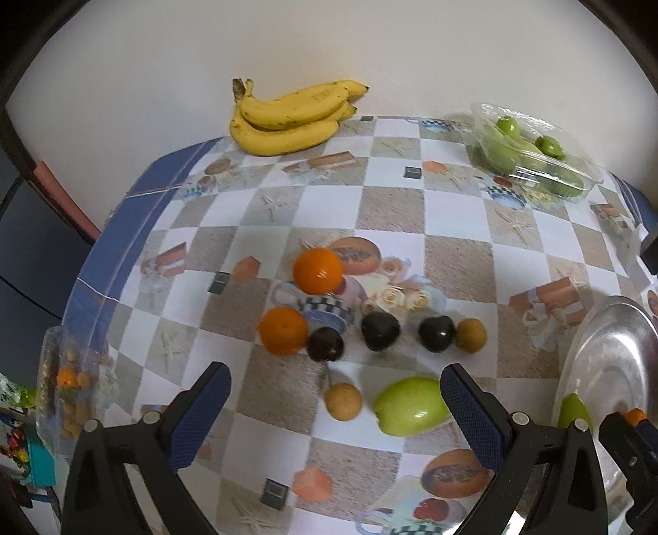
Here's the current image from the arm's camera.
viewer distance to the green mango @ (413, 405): 13.3 centimeters
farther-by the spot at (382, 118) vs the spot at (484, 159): 7.8 centimeters
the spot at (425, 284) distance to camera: 20.0 centimeters
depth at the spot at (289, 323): 17.6 centimeters
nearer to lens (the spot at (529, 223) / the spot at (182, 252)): the spot at (529, 223)
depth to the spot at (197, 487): 14.7 centimeters
